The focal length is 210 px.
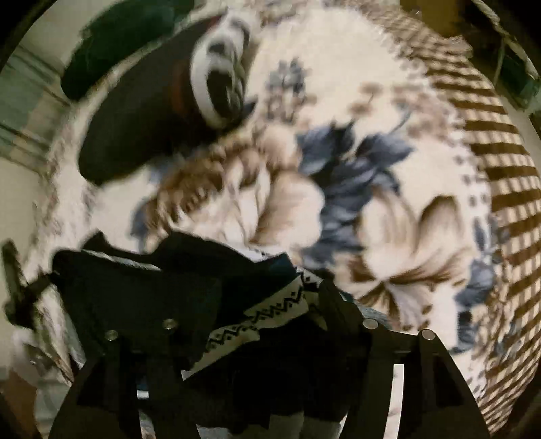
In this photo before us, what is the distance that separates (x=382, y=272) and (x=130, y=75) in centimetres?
42.1

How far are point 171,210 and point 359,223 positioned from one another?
18.9cm

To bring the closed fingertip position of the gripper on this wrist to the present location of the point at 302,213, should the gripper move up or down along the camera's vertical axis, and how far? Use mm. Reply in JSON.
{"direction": "up", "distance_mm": 49}

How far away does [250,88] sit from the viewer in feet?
0.750

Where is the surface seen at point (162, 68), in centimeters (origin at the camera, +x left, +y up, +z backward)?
(12.3, 18.7, -16.4)

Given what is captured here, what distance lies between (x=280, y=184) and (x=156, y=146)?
167 millimetres

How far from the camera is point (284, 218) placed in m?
0.177

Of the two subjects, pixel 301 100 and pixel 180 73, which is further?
pixel 301 100

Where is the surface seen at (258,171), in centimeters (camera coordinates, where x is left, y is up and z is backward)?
(1.0, 5.5, -19.1)

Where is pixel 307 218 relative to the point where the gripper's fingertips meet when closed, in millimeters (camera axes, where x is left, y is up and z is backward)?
(-31, 45, -42)

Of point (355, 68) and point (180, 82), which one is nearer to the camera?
point (180, 82)

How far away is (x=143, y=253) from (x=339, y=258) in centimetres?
21.3

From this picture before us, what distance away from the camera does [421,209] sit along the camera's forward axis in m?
0.142

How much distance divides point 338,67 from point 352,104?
7.5 centimetres

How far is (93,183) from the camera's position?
0.294 metres

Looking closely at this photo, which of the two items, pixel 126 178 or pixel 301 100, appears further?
pixel 126 178

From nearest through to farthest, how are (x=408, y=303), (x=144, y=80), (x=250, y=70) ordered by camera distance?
1. (x=408, y=303)
2. (x=144, y=80)
3. (x=250, y=70)

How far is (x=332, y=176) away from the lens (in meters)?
0.171

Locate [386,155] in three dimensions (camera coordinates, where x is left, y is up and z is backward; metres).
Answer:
(-0.106, 0.067, -0.159)

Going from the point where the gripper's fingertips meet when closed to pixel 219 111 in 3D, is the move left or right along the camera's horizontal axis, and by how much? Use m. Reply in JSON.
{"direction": "left", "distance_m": 0.049}

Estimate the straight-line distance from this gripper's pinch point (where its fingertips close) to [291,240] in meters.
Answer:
0.054

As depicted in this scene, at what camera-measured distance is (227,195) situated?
0.196 metres

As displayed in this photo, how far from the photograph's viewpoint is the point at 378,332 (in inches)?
2.66

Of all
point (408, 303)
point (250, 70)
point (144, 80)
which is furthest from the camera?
point (250, 70)

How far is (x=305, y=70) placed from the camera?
8.19 inches

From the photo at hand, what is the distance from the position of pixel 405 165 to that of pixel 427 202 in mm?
38

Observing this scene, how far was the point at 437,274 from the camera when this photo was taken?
0.130 metres
